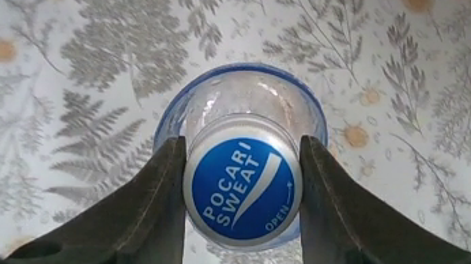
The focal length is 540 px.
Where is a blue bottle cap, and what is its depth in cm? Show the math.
Location: (242, 176)
Endpoints: (242, 114), (242, 246)
Span in pixels = 246 - 114 = 132 px
True span ≈ 3.2 cm
Depth = focal length * true span / span in pixels = 540 * 3.2 / 132 = 13.1 cm
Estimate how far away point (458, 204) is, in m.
0.439
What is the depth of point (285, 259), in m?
0.418
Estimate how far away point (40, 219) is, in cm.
41.4
